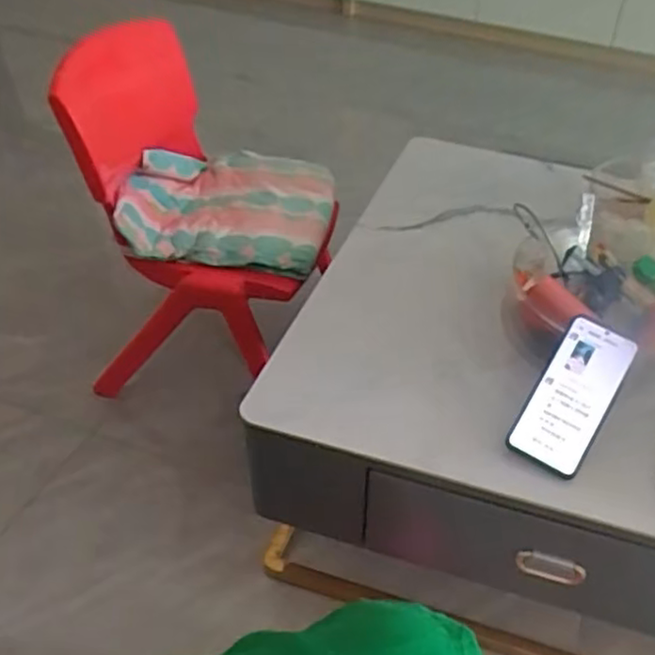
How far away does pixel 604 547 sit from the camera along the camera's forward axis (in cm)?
64.0

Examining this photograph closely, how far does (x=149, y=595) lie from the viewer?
0.96m

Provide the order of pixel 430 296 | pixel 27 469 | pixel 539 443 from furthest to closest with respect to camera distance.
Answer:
pixel 27 469, pixel 430 296, pixel 539 443

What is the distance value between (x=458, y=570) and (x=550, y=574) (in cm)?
10.6

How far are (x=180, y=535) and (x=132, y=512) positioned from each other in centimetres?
8.8

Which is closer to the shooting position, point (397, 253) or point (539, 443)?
point (539, 443)

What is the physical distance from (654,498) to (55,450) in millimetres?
892

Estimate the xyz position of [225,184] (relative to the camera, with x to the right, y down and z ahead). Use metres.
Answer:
(-0.162, -0.228, 1.146)

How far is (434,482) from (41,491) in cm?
68.3

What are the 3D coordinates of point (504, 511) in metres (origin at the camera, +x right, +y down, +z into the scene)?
(0.177, 0.184, 0.660)

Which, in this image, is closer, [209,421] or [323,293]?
[323,293]

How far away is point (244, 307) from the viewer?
3.298ft

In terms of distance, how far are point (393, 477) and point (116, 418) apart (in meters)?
0.70

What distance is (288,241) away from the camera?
1.01m

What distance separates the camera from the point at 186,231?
3.447 ft

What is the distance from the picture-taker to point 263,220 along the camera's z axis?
106.2 centimetres

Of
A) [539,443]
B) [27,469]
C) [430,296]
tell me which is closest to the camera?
[539,443]

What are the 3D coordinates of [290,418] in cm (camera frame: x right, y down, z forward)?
(-3.7, 9.6, 71.7)

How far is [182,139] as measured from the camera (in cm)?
114.3

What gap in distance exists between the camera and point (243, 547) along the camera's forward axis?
99.8cm

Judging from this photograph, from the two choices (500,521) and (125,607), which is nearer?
(500,521)

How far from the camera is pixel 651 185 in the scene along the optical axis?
3.170ft

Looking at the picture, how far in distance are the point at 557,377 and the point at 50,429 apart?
821 millimetres
